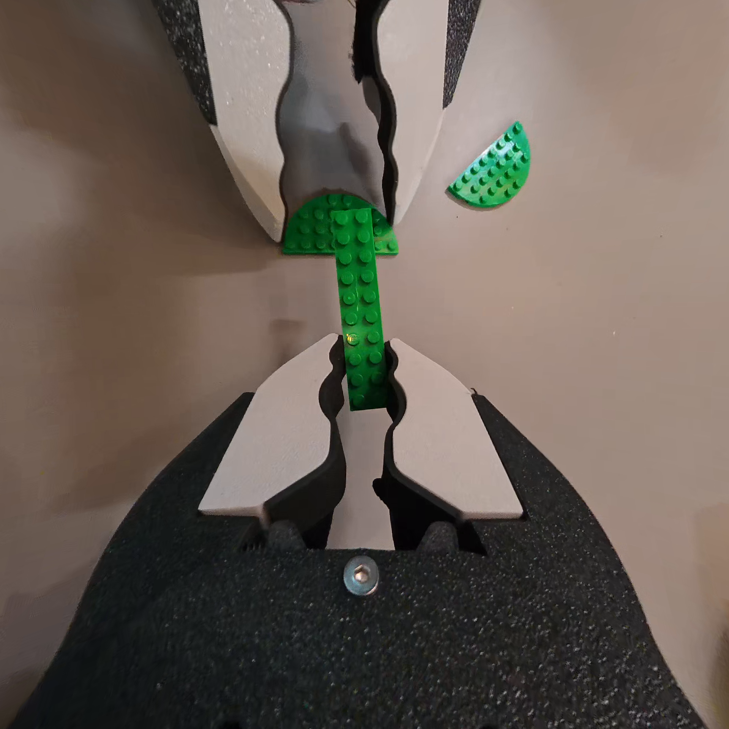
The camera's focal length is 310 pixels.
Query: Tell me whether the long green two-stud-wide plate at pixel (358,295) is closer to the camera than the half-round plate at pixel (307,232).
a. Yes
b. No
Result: a. Yes
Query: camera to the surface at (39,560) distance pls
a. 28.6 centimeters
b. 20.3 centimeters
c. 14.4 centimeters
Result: c. 14.4 centimeters
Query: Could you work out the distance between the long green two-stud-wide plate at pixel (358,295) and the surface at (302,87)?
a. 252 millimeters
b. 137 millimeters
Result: b. 137 millimeters
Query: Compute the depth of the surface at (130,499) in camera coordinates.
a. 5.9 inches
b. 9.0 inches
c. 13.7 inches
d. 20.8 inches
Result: a. 5.9 inches
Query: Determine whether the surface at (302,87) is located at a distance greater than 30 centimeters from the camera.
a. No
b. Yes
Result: a. No
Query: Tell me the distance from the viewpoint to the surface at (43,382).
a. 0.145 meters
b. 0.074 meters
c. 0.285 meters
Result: a. 0.145 meters
